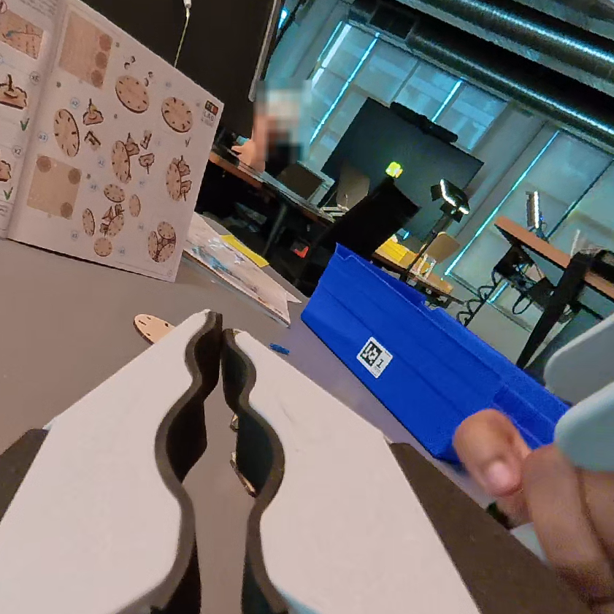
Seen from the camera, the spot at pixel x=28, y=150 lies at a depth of 16 in.
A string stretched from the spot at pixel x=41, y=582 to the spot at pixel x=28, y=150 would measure 16 in.
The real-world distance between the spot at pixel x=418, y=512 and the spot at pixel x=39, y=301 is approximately 13 in.
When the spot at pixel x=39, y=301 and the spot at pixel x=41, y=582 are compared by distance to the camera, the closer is the spot at pixel x=41, y=582.
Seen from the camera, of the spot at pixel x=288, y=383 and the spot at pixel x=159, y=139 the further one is the spot at pixel x=159, y=139.
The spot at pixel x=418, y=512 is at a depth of 3 in.
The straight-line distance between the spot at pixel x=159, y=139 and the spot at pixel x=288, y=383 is 17 in.
